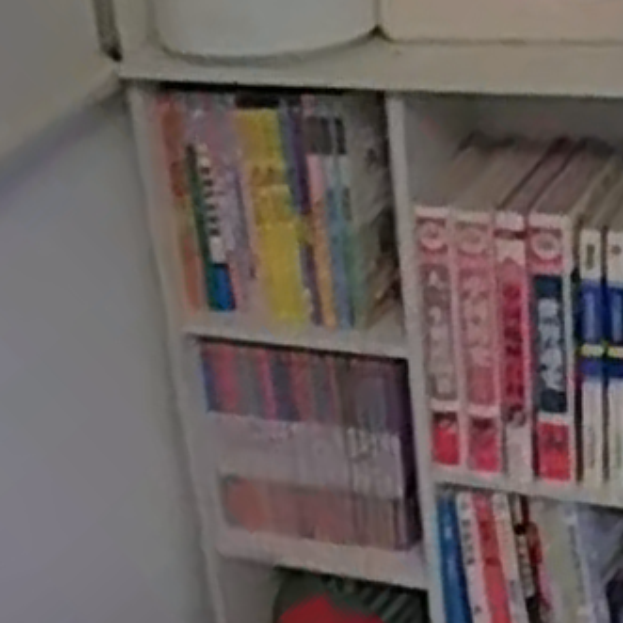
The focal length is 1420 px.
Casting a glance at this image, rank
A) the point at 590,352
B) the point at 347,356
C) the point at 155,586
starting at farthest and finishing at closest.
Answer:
1. the point at 155,586
2. the point at 347,356
3. the point at 590,352

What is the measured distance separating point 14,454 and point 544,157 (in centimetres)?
61.2

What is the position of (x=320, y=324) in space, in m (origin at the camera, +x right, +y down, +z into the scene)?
(0.009, 0.012, 1.281)

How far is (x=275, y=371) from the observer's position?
132.9 centimetres

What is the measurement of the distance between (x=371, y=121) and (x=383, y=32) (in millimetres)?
82

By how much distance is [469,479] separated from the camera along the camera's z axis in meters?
1.256

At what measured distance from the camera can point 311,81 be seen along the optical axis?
1218 mm

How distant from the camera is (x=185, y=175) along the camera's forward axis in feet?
4.155

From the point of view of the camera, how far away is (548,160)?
4.115 feet

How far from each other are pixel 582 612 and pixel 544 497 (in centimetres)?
15.4

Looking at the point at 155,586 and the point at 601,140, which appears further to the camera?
the point at 155,586

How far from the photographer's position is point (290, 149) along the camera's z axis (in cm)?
124.0

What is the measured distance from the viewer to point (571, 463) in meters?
1.214

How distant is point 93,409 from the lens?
4.874 ft

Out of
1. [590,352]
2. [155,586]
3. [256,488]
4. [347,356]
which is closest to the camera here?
[590,352]

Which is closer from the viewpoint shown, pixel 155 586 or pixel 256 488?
pixel 256 488

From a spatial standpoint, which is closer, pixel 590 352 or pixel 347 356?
pixel 590 352

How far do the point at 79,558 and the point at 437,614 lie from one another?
406 millimetres

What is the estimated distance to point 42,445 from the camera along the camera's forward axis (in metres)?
1.464

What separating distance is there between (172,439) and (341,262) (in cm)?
32.2

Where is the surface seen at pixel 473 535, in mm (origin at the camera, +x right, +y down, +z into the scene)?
(151, 208, 1316)

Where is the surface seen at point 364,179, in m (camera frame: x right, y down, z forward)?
(0.046, -0.115, 1.235)

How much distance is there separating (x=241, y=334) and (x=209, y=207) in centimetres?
13.3
